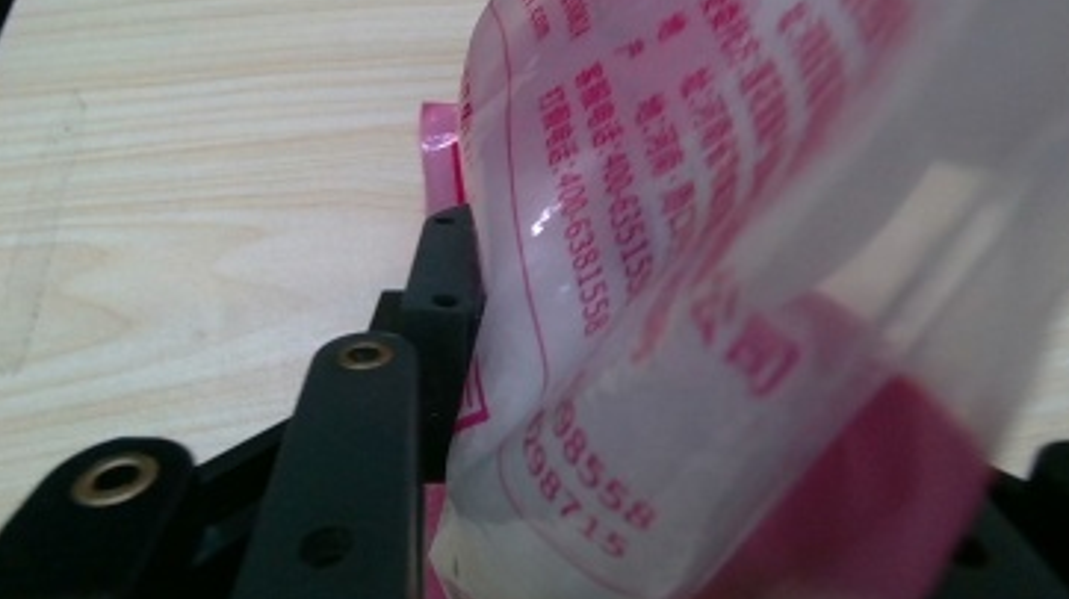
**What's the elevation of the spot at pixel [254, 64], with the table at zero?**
0.0 inches

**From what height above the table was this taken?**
5.2 inches

